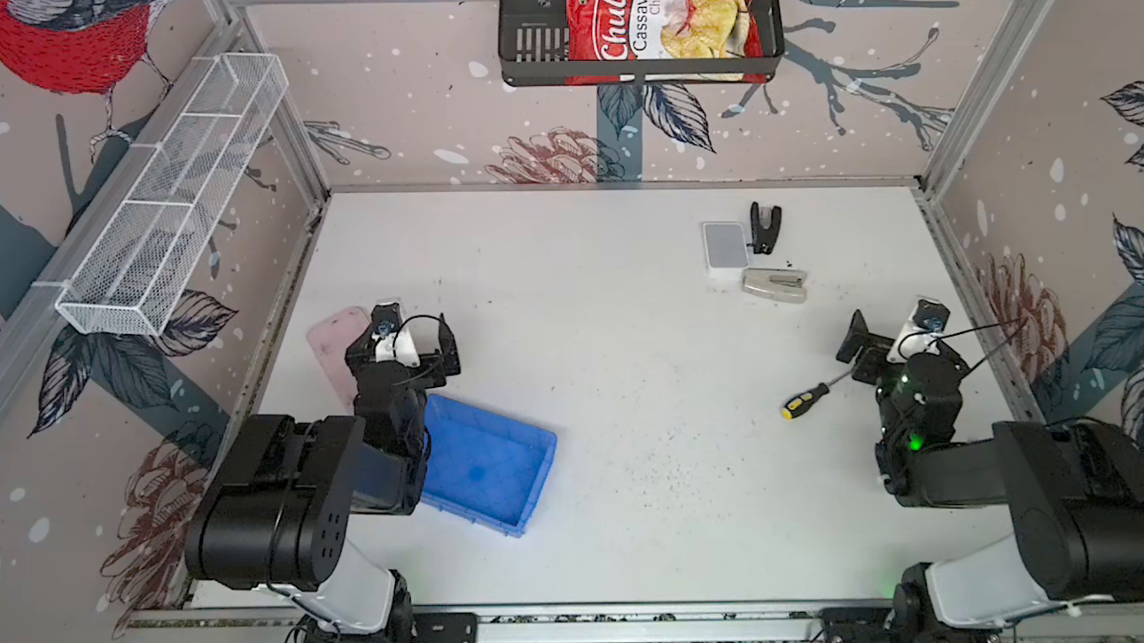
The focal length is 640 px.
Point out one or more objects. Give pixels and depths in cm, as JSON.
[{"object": "red cassava chips bag", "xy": [624, 5], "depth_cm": 89.2}, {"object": "white wire mesh basket", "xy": [176, 182], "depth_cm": 80.8}, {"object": "beige stapler", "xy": [783, 284], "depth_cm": 106.2}, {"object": "black stapler", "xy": [763, 236], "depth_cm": 113.4}]
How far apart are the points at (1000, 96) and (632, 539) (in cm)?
92.3
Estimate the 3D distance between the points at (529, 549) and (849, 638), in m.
0.394
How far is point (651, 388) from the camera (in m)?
0.969
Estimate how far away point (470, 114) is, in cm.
115.0
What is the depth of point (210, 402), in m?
0.947
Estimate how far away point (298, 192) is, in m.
1.227
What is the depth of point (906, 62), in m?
1.083
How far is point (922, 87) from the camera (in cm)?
110.8
